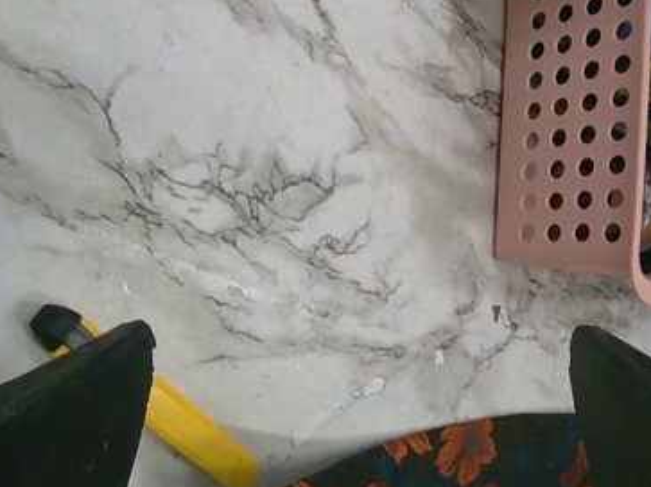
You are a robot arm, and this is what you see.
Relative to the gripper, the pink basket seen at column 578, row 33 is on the right.
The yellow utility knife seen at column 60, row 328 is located 4 inches from the end effector's fingertips.
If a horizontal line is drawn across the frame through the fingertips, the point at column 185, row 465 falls below it.
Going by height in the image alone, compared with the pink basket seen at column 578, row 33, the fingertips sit lower.
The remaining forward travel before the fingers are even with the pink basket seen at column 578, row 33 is 8 inches.
